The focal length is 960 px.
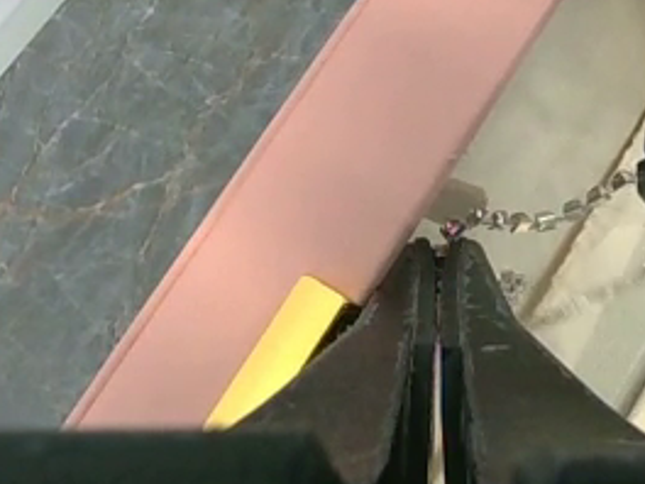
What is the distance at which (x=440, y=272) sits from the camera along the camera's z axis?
128 millimetres

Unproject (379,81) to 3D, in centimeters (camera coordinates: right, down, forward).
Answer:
(0.8, -2.2, 13.0)

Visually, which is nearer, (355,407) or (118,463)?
(118,463)

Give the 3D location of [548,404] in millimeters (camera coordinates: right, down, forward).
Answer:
(20, 14, 84)

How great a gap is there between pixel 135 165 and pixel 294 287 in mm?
302

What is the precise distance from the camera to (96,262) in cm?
40.6

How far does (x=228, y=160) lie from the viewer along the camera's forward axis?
40.2cm

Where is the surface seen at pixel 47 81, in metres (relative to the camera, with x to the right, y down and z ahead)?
(-0.119, -0.070, 0.431)

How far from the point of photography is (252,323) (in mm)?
125

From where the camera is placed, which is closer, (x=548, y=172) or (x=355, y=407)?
(x=355, y=407)

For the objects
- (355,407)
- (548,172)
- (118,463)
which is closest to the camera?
(118,463)

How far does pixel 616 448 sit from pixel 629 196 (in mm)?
185

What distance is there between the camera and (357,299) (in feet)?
0.395

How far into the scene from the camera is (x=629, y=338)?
269mm

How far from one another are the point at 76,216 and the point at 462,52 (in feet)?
1.013

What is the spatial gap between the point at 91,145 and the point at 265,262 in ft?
1.008

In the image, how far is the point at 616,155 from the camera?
23.0 cm

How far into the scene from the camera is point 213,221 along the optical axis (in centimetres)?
13.3

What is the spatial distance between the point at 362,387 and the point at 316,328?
0.028 meters

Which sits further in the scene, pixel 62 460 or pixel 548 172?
pixel 548 172

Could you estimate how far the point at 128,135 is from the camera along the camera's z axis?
41.6 cm

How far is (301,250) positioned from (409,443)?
0.052 m

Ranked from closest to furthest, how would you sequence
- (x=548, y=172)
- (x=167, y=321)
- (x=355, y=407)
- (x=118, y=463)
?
(x=118, y=463), (x=355, y=407), (x=167, y=321), (x=548, y=172)
